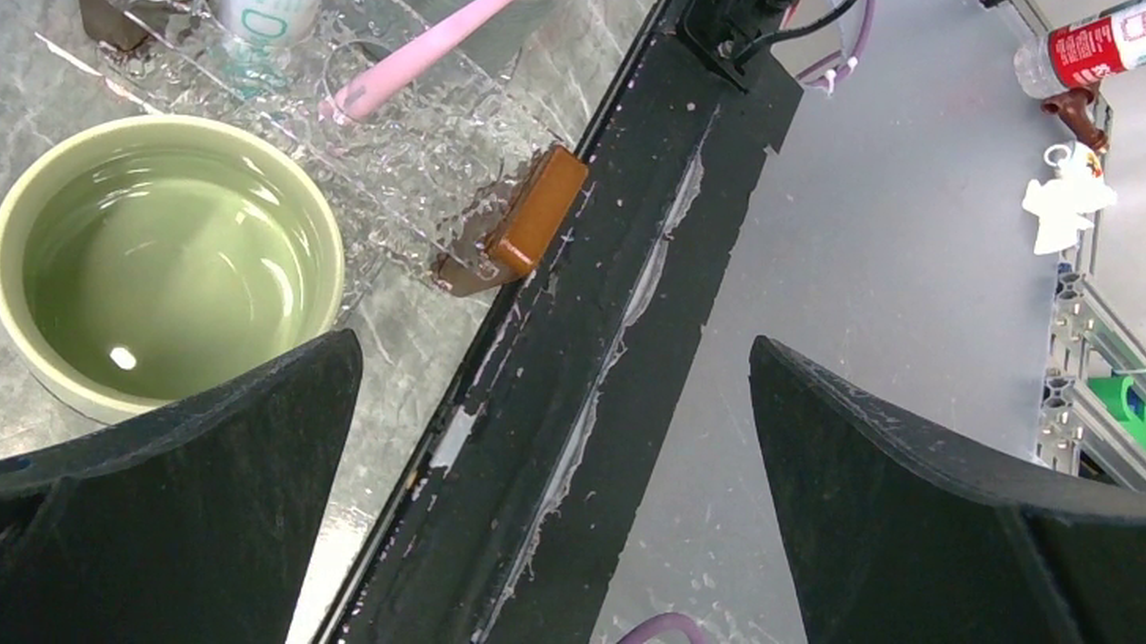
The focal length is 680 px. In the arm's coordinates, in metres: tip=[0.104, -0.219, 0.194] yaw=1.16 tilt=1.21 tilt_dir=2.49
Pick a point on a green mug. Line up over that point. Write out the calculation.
Green mug: pixel (156, 265)
Going straight down, the gripper lands at: (347, 394)
Error right in the picture ~ -0.080 m
Error up in the picture ~ 0.045 m
Picture right, in the arm's axes = (cos(yaw), sin(yaw)) = (cos(1.16), sin(1.16)) = (0.399, 0.917)
Picture up, in the arm's axes = (-sin(yaw), cos(yaw)) = (-0.917, 0.399)
Move = error right * picture right + error up * picture up = -0.080 * (0.399, 0.917) + 0.045 * (-0.917, 0.399) = (-0.073, -0.055) m
Goal = tip + move = (0.104, -0.219) + (-0.073, -0.055) = (0.031, -0.274) m
Distance to move = sqrt((-0.073)**2 + (-0.055)**2) = 0.091 m
Lined up already (within 0.02 m)? 0.091 >= 0.02, so no
